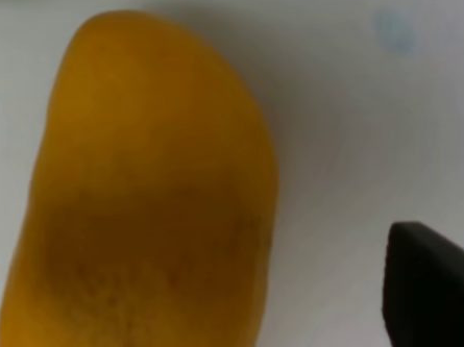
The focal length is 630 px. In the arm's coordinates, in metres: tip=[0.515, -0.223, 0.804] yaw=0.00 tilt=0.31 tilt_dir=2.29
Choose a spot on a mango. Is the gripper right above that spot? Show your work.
Mango: pixel (146, 192)
Spot straight below the gripper: (172, 229)
Gap right in the picture ≈ -0.006 m
Gap up in the picture ≈ 0.008 m
Picture right, in the arm's axes = (cos(yaw), sin(yaw)) = (cos(0.00), sin(0.00)) = (1.000, 0.000)
Picture up, in the arm's axes = (-sin(yaw), cos(yaw)) = (0.000, 1.000)
Move = gap right × picture right + gap up × picture up = -0.006 × (1.000, 0.000) + 0.008 × (0.000, 1.000) = (-0.006, 0.008) m
Target = tip + move = (0.515, -0.223) + (-0.006, 0.008) = (0.509, -0.215) m
Length of the move = √((-0.006)² + 0.008²) = 0.010 m
Lined up (within 0.02 m)? 0.010 < 0.02, so yes
